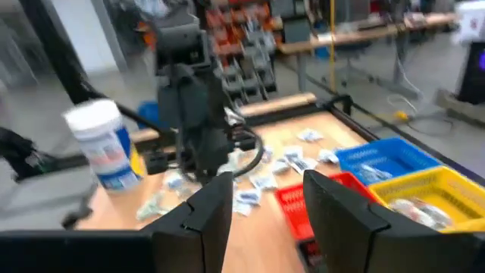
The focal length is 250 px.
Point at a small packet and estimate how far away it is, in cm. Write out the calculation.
Position in the image: (308, 136)
Endpoints: (300, 132), (320, 138)
Apparent span = sqrt((320 - 300)^2 + (138 - 132)^2) = 21 px
Actual span ≈ 6.2 cm
Distance from the camera = focal length * actual span / apparent span = 250 * 6.2 / 21 = 73.8 cm
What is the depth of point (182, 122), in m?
0.293
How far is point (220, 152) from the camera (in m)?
0.335
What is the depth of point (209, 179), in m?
0.409
